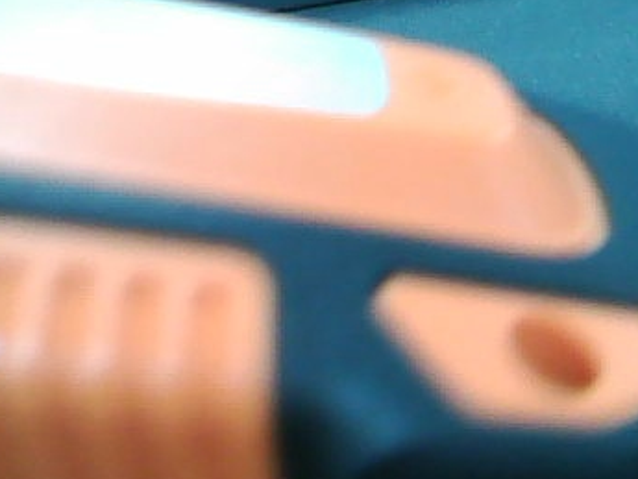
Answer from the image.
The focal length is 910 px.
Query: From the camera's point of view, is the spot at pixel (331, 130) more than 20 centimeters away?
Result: No
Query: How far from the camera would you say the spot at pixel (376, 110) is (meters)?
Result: 0.074 meters
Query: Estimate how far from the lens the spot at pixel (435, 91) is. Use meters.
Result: 0.079 meters
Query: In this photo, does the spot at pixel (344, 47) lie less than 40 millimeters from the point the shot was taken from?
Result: No
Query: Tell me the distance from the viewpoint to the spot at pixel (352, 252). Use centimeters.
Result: 6.2 centimeters
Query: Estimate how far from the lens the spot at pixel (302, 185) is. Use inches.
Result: 2.6 inches
